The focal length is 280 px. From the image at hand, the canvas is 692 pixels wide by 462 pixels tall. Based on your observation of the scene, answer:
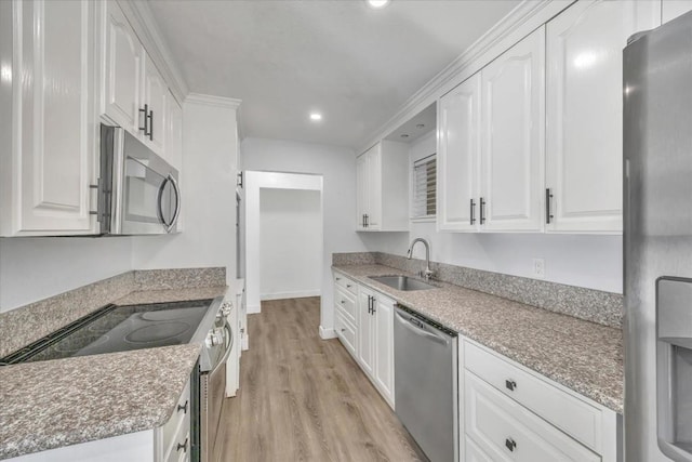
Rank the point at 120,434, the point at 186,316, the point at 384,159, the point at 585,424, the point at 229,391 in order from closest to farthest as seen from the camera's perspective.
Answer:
the point at 120,434 → the point at 585,424 → the point at 186,316 → the point at 229,391 → the point at 384,159

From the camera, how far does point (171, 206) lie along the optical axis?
5.20ft

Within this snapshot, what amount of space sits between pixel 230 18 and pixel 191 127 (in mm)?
1072

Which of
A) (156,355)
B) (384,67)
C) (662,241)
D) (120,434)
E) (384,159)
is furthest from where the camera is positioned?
(384,159)

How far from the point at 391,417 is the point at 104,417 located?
6.19 feet

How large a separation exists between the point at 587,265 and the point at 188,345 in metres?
1.83

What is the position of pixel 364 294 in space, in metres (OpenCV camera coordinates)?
(0.17, 0.56, 2.48)

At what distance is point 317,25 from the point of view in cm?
147

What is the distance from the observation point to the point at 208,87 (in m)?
2.11

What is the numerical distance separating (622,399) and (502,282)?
3.66 ft

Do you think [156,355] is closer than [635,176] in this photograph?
No

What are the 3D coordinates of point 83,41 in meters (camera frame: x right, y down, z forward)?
(-0.88, -0.63, 0.94)

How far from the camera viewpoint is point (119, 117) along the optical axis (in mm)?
1154

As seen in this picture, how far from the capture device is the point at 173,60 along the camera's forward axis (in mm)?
1757

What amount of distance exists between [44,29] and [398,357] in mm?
2152

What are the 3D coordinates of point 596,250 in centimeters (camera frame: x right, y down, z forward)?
(119, 9, 133)

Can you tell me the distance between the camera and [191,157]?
2236 millimetres

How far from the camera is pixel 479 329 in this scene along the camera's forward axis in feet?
4.14

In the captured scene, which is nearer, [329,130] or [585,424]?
[585,424]

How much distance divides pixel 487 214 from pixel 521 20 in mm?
959

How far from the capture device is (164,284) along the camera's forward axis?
2164mm

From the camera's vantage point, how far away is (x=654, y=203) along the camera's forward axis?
49 cm

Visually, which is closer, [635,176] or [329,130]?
[635,176]
